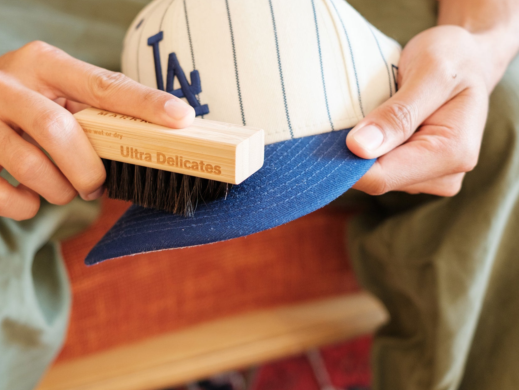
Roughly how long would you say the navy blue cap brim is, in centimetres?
18.1
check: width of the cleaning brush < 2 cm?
nope
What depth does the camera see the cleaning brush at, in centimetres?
44.6
